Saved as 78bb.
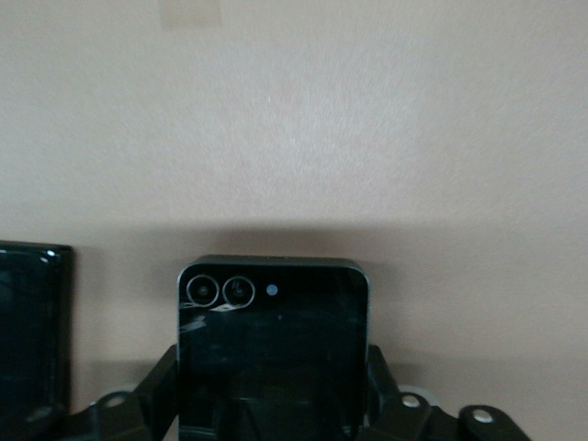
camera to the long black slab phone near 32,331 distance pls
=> 0.135 meters.
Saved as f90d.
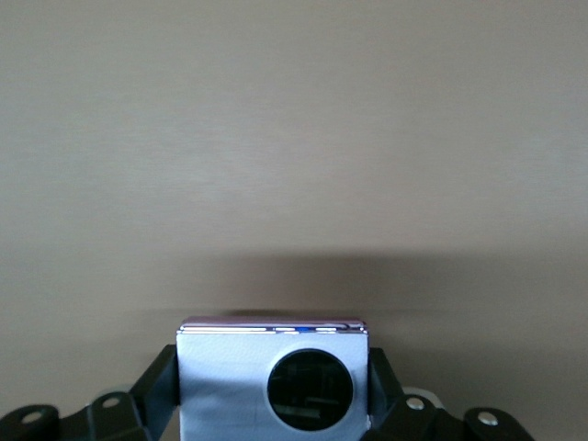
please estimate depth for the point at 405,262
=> 0.178 meters.
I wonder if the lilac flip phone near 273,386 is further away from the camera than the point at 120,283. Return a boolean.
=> False
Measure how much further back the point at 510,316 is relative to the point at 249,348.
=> 0.044 meters.
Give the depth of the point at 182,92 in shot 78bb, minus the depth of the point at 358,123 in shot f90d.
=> -0.037 meters.
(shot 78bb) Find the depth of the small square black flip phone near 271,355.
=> 0.131 meters.
